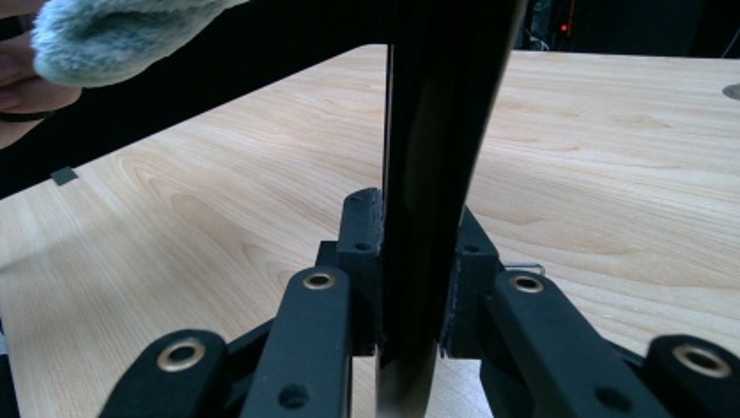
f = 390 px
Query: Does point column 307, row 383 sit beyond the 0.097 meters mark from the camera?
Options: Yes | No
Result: No
